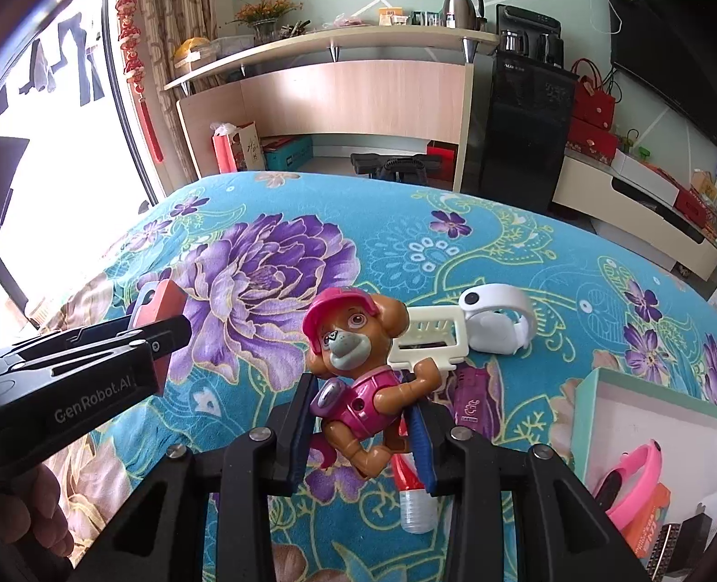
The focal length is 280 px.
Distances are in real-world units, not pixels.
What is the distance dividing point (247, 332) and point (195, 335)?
4.8 cm

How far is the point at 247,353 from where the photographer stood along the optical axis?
0.186 metres

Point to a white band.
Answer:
(500, 320)

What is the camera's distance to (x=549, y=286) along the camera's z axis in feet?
0.691

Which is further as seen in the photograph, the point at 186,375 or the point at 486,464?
the point at 186,375

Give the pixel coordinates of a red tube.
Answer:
(411, 491)

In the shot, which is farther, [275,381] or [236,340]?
[236,340]

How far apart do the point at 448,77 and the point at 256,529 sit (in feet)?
4.477

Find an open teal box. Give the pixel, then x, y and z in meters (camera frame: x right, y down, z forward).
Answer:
(587, 398), at (0.144, 0.064, 0.122)

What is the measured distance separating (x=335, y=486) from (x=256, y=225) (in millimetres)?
272

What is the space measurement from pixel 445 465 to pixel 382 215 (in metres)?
0.258

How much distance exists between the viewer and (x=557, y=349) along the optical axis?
17.2cm

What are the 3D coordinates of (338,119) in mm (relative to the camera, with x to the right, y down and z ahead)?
(-97, -873, 1233)

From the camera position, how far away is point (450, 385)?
0.167 m

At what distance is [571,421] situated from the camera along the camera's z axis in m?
0.133

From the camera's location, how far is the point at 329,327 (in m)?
0.108

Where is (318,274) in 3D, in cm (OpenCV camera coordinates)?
(-3.4, -1.4, 23.8)

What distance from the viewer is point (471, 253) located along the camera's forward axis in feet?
0.790

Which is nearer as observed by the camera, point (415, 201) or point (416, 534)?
point (416, 534)

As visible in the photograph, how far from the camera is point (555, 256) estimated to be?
0.234m
